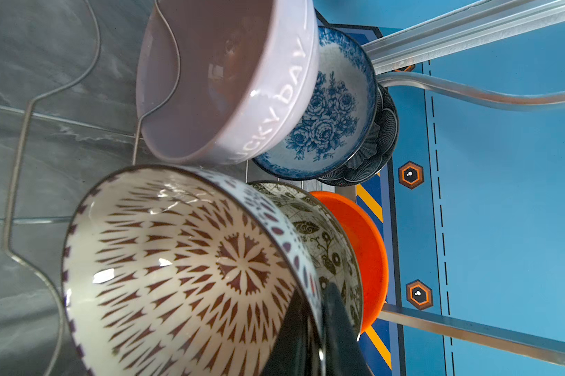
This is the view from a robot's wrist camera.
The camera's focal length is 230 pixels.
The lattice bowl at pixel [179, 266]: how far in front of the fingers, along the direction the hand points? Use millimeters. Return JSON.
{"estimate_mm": 29}
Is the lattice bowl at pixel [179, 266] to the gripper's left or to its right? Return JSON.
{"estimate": "left"}
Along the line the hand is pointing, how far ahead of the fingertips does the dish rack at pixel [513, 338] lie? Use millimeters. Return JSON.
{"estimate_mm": 60}
